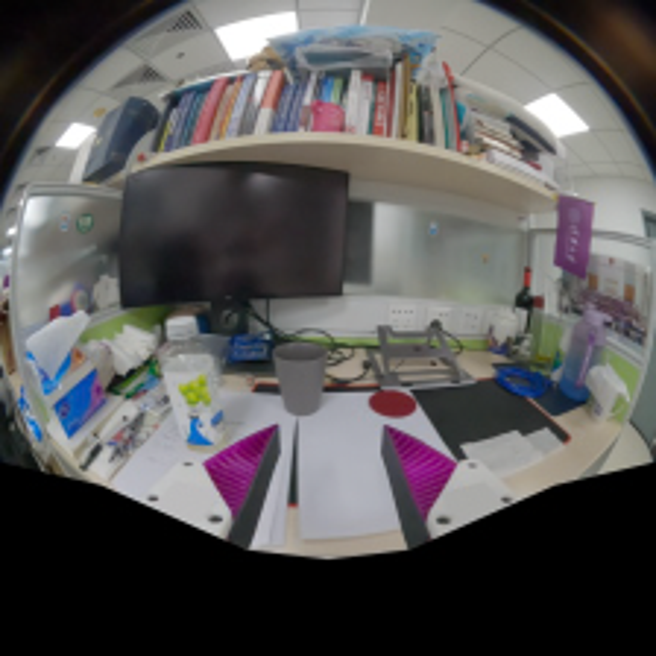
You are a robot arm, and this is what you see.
(1) How far do you reckon the large dark monitor at 200,229 is from the grey cup at 300,367 (centimeters)?
Solution: approx. 37.6 cm
(2) 4 cm wide hole, the grey cup at 300,367 pass or not
(Y/N)
Solution: N
(3) What depth would a depth sensor at the camera report for the grey cup at 300,367 (centimeters)?
Solution: approx. 35.7 cm
(4) How far is the large dark monitor at 200,229 from me, looking through this camera (centimeters)?
Solution: approx. 47.4 cm
